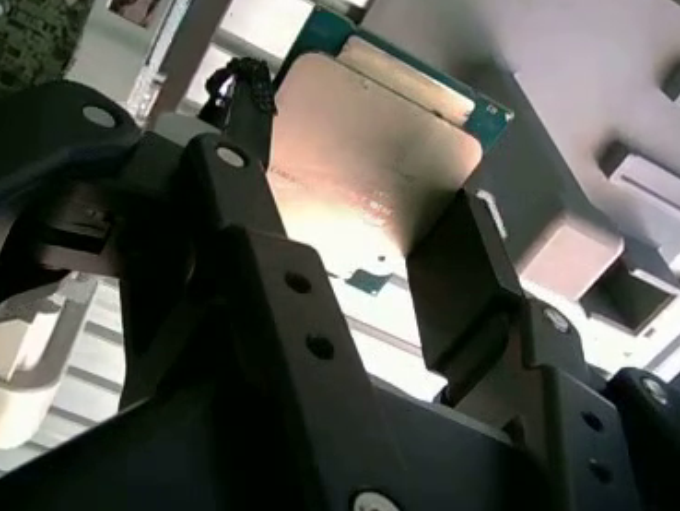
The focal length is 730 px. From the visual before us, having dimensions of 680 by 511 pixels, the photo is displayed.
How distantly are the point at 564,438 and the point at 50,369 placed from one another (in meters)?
0.194

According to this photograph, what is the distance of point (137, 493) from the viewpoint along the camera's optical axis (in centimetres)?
6.5

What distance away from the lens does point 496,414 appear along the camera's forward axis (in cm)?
11.1

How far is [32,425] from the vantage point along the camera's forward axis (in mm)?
246

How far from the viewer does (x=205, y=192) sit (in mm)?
103

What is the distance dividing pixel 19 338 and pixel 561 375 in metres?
0.174

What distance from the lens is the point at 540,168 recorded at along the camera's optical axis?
26.0 cm

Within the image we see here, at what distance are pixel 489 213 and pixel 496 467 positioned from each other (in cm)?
7.2

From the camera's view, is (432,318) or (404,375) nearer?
(432,318)

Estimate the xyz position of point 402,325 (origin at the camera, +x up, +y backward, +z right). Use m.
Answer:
(-0.041, -0.442, 0.037)

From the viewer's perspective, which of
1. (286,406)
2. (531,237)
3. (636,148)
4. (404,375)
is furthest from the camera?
(404,375)

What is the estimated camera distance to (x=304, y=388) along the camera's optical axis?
0.075 meters

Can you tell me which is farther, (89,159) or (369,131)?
(369,131)

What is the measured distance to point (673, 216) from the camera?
1.292ft

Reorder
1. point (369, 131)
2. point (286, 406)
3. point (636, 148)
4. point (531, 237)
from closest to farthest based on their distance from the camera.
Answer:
1. point (286, 406)
2. point (369, 131)
3. point (531, 237)
4. point (636, 148)

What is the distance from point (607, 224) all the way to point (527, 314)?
0.418 feet

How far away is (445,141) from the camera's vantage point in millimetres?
148

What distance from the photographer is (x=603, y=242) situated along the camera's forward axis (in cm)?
23.3

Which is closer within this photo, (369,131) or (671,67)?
(369,131)

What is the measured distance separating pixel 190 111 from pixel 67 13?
0.246ft

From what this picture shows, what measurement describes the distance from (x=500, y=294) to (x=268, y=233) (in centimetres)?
5.3

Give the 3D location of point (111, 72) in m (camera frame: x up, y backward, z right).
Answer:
(0.044, -0.170, -0.055)

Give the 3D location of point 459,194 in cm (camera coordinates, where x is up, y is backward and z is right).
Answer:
(1.3, -15.6, 2.5)
